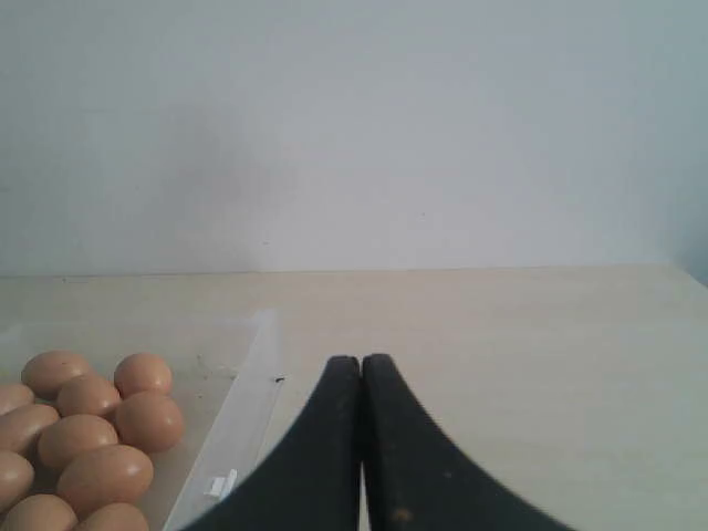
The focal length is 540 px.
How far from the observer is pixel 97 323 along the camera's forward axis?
1.658 ft

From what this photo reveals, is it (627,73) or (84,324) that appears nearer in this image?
(84,324)

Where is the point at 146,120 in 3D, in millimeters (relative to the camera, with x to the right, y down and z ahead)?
(-247, -149, 659)

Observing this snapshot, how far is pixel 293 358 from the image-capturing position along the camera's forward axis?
21.26 inches

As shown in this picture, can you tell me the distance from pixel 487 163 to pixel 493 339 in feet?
0.745

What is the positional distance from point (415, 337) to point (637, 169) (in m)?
0.362

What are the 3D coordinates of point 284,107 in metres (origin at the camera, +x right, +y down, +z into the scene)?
(-0.080, -0.162, 0.652)

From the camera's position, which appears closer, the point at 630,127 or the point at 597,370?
the point at 597,370

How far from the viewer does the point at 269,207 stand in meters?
0.702

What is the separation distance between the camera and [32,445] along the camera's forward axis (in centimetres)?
39.5

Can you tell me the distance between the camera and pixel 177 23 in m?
0.616

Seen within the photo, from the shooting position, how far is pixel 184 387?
49.0 cm

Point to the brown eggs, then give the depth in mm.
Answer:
[94,436], 387 mm

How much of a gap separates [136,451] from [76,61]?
0.469 m

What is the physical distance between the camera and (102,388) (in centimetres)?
42.9

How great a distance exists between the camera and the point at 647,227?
71.4 cm

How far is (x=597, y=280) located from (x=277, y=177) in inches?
16.81
